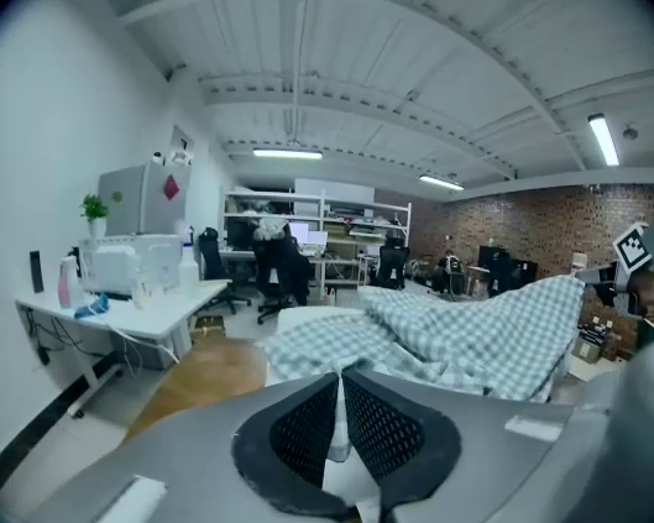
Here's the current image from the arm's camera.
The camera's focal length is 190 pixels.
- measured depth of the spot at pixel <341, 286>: 397 centimetres
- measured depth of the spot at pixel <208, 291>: 78 centimetres
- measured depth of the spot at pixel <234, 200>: 340 centimetres
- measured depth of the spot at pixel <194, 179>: 197 centimetres
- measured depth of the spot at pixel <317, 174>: 400 centimetres
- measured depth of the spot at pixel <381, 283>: 288 centimetres
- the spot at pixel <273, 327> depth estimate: 203 centimetres
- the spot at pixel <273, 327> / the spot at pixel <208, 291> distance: 140 centimetres
